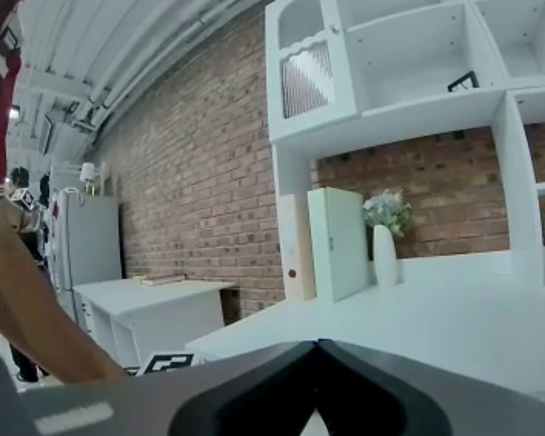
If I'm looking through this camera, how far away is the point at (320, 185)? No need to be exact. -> 0.98 meters
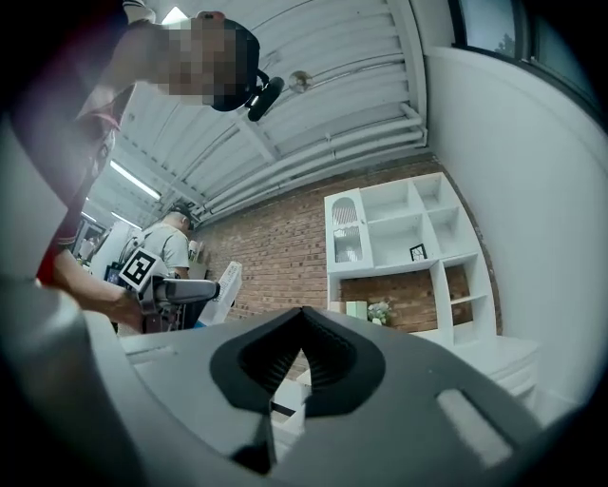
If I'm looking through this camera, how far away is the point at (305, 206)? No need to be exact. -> 1.71 meters
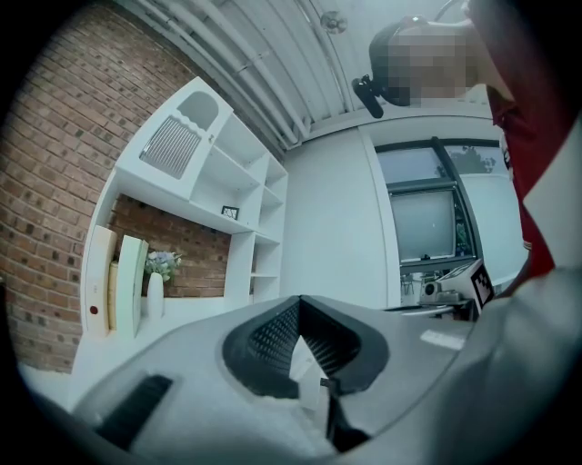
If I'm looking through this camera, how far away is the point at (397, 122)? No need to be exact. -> 1.14 meters
